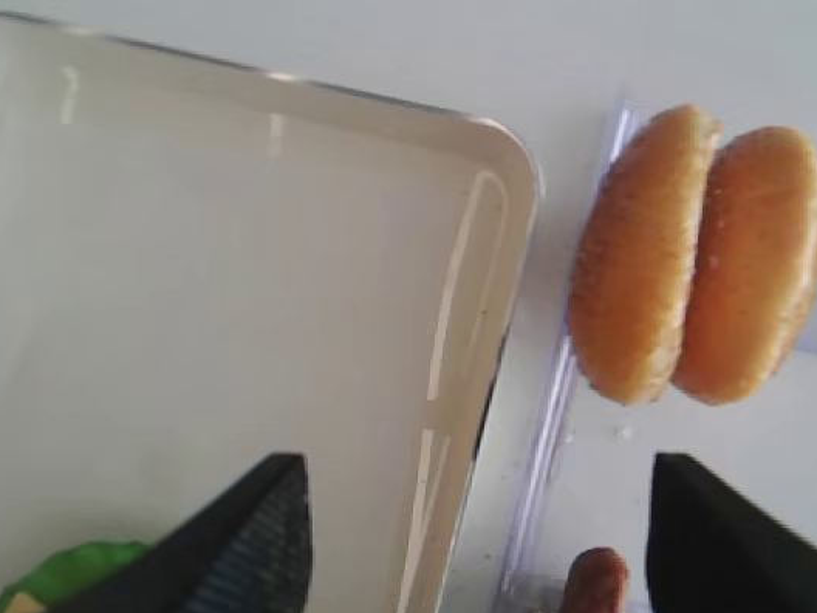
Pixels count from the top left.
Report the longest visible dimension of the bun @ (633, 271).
Approx. 8.4cm
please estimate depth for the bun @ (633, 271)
Approx. 20.3cm
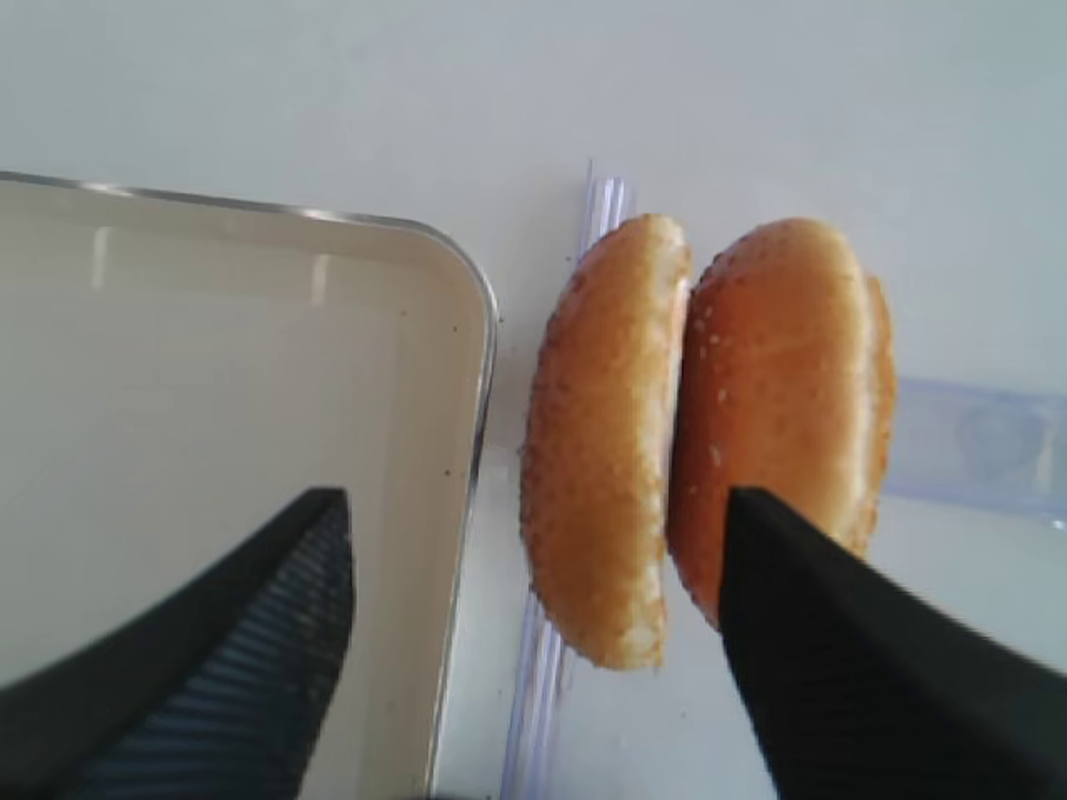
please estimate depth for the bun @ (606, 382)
Approx. 13.3cm
